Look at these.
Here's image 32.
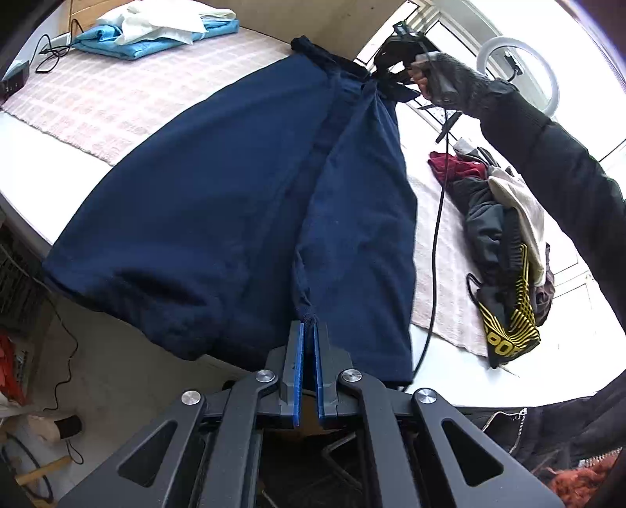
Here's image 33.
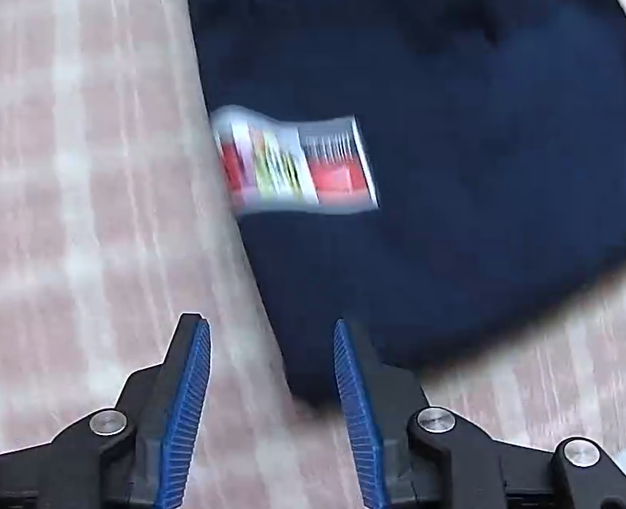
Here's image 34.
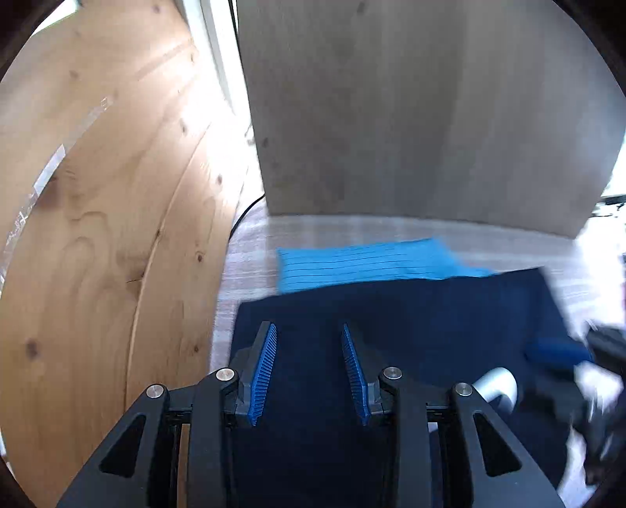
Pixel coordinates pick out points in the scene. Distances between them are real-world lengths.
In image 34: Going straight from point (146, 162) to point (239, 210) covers 145 millimetres.
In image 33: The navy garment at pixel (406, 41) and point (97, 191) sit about 153 millimetres from each other.
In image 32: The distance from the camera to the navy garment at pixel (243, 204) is 152 millimetres.
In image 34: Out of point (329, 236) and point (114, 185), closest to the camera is point (114, 185).
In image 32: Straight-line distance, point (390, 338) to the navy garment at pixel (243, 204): 142 millimetres.
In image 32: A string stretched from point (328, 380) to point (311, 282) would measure 84 millimetres.
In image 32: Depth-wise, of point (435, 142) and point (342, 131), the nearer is point (342, 131).
